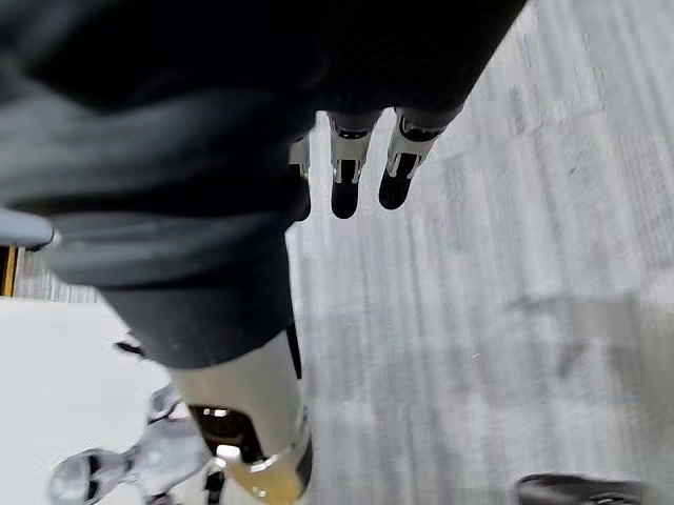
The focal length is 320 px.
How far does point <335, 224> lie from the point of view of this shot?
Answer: 0.693m.
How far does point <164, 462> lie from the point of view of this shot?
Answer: 0.463m.
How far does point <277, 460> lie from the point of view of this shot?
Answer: 0.081m.
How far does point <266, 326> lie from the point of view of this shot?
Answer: 0.065m.
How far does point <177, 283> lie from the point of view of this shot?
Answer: 0.054m.
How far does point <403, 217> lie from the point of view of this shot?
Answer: 0.604m.
